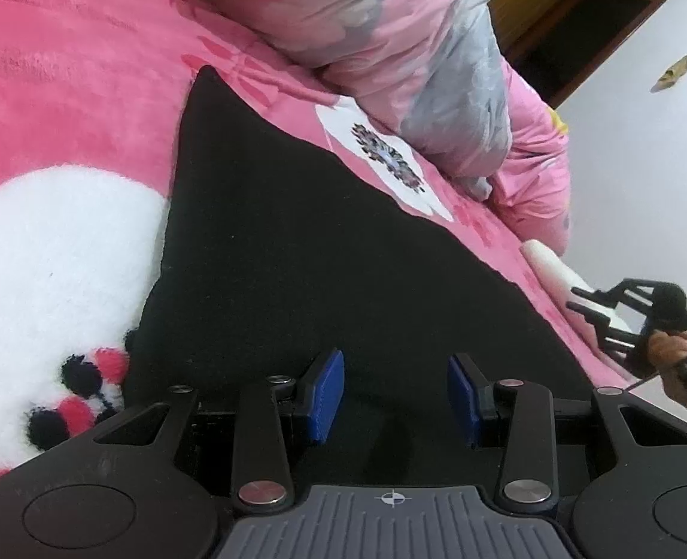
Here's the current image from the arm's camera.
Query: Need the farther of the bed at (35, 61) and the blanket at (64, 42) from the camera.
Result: the blanket
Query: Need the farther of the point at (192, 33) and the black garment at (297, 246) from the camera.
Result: the point at (192, 33)
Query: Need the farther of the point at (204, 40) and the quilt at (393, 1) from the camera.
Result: the quilt at (393, 1)
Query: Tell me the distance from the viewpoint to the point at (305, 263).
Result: 19.0cm
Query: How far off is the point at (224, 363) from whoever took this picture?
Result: 12.7cm
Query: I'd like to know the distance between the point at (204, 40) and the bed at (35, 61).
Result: 27.0cm
